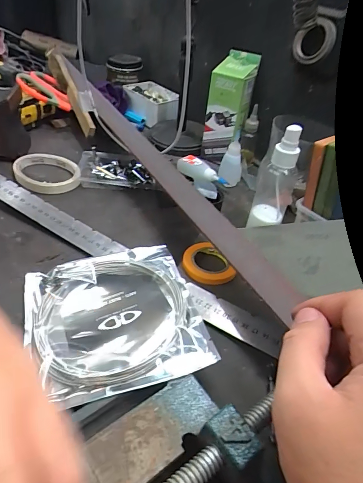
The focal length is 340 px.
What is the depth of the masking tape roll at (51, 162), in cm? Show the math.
Endpoints: (12, 171), (81, 175)
Real size ≈ 9.7 cm
Size in pixels = √((81 − 12)² + (175 − 171)²) = 69 px
Distance = focal length × real size ÷ size in pixels = 340 × 9.7 ÷ 69 = 47.8 cm
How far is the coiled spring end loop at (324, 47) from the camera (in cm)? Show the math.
Endpoints: (318, 16), (318, 61)
Real size ≈ 5.6 cm
Size in pixels = 61 − 16 = 45 px
Distance = focal length × real size ÷ size in pixels = 340 × 5.6 ÷ 45 = 42.3 cm
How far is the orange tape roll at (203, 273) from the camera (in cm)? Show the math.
Endpoints: (189, 246), (223, 284)
Real size ≈ 5.7 cm
Size in pixels = √((223 − 189)² + (284 − 246)²) = 51 px
Distance = focal length × real size ÷ size in pixels = 340 × 5.7 ÷ 51 = 38.0 cm
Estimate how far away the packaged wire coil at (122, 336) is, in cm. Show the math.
Endpoints: (24, 345), (192, 298)
Real size ≈ 15.6 cm
Size in pixels = √((192 − 24)² + (345 − 298)²) = 174 px
Distance = focal length × real size ÷ size in pixels = 340 × 15.6 ÷ 174 = 30.5 cm
